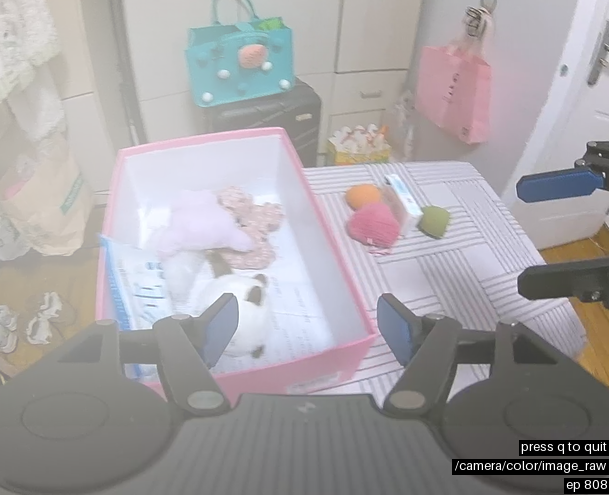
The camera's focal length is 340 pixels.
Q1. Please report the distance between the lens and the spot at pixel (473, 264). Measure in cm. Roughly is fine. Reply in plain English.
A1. That's 43 centimeters.

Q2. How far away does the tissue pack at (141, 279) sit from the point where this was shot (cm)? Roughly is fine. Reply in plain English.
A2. Around 29 centimeters.

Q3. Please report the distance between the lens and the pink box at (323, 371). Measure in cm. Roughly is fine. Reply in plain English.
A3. Looks like 26 centimeters.

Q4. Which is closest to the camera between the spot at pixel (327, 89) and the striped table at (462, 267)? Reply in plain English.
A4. It looks like the striped table at (462, 267) is nearer.

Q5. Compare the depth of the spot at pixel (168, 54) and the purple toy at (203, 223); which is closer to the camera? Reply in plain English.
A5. The purple toy at (203, 223) is in front.

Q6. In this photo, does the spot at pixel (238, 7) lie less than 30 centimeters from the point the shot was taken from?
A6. no

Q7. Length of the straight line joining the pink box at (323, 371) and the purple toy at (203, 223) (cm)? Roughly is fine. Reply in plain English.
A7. Roughly 20 centimeters in a straight line.

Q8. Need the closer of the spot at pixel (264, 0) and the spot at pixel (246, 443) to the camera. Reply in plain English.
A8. The spot at pixel (246, 443) is in front.

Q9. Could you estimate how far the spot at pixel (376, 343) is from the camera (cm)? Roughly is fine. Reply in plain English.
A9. Estimated at 35 centimeters.

